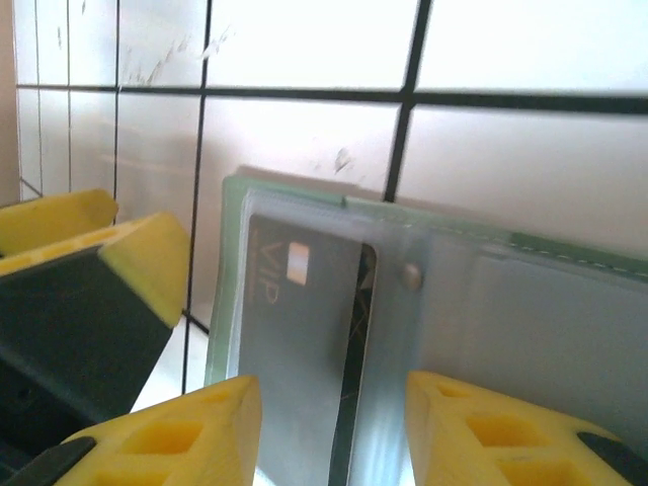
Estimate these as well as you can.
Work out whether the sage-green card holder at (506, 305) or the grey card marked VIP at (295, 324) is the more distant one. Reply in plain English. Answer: The grey card marked VIP lies farther out.
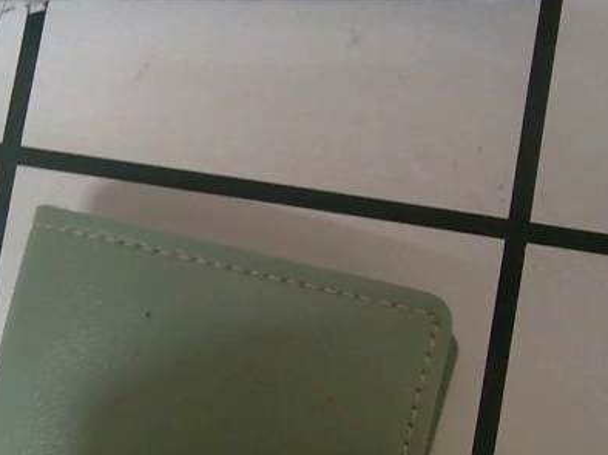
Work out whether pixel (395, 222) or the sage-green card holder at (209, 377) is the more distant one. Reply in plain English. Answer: Pixel (395, 222) lies farther out.
